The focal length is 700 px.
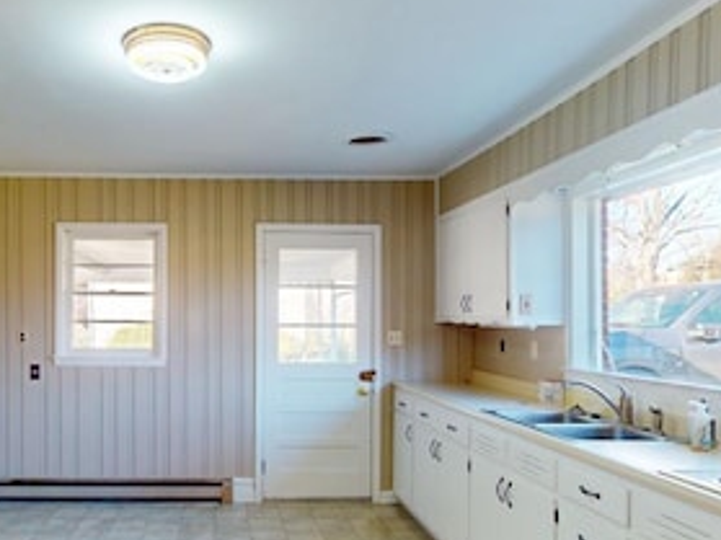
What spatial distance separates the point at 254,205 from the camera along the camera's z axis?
5238 mm

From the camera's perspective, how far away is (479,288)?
4476 mm

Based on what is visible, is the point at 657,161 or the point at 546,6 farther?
the point at 657,161

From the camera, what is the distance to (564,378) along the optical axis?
391 centimetres

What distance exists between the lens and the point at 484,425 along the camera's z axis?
356cm

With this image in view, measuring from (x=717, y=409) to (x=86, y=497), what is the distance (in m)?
3.99

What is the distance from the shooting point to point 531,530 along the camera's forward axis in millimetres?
3037

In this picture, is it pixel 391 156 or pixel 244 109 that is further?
pixel 391 156

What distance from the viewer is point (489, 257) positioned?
4336 millimetres

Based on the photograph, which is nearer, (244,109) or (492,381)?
(244,109)

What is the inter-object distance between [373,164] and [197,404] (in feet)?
7.03

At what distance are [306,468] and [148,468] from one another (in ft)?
3.88

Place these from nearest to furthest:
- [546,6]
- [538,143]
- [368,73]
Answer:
[546,6] → [368,73] → [538,143]

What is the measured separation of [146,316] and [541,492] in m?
3.18

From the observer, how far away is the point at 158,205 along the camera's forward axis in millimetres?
5089

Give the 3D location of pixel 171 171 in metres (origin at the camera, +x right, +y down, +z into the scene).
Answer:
(-1.39, -0.72, 5.00)

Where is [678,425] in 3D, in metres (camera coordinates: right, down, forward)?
(1.22, 0.63, 3.05)

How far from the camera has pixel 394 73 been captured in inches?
128

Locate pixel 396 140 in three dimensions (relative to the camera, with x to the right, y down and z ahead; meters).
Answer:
(0.18, -0.77, 4.41)

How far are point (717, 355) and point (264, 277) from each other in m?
3.05

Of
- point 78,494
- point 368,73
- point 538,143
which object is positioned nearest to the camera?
point 368,73

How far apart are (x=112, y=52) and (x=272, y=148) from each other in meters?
1.75

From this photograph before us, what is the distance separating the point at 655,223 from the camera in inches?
138
